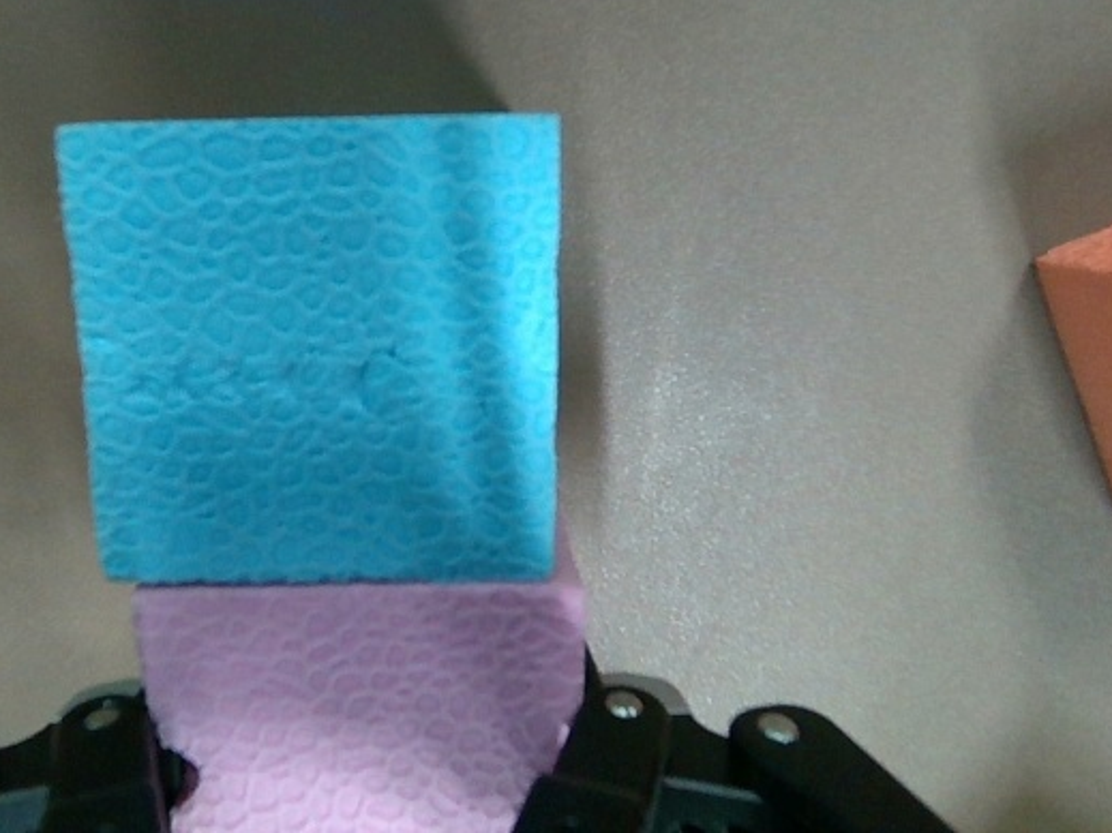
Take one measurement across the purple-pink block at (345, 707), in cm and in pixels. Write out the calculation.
Real span ≈ 5.9 cm
Edge pixels: (159, 726), (581, 683)
Span in the image = √((581 − 159)² + (726 − 683)²) = 424 px
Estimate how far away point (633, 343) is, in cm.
16.0
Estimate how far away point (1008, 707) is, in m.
0.175
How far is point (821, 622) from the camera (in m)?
0.171
